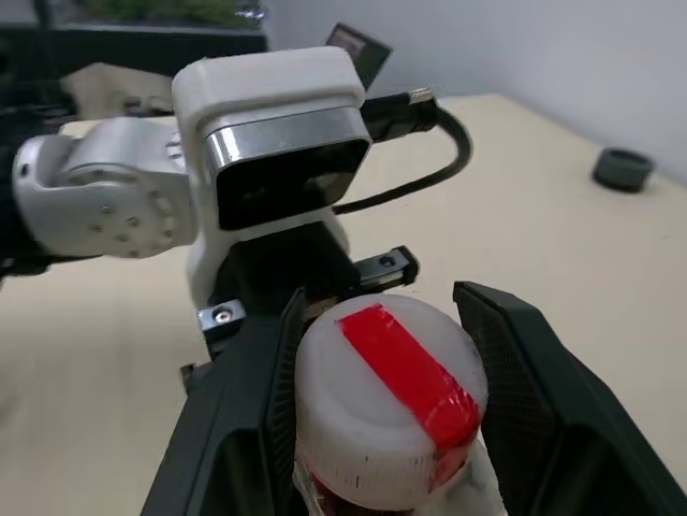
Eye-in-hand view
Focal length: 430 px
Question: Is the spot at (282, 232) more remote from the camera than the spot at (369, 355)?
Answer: yes

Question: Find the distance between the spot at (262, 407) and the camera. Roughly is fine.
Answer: 6 cm

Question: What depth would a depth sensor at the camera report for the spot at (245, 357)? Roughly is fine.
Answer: 7 cm

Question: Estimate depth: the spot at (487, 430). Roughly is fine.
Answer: 8 cm

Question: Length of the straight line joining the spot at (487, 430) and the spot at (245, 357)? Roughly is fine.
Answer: 5 cm

